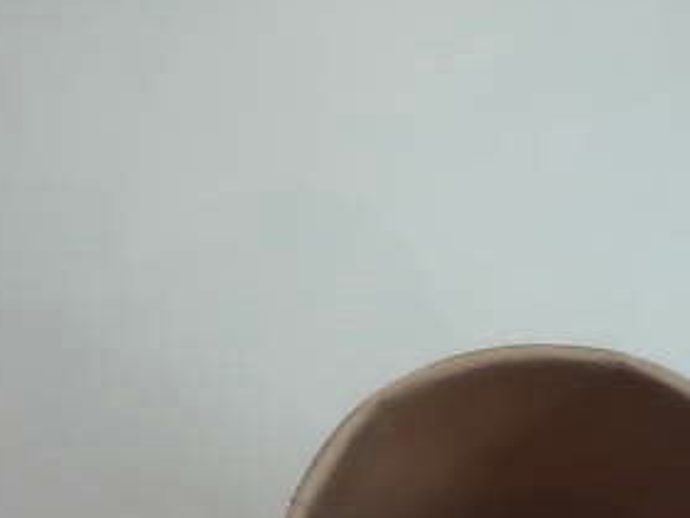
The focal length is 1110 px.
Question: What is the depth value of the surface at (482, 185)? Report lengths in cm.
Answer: ~27.9 centimetres

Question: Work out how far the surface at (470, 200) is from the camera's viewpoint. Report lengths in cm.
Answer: ~27.8 centimetres

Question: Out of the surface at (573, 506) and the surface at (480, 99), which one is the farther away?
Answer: the surface at (480, 99)

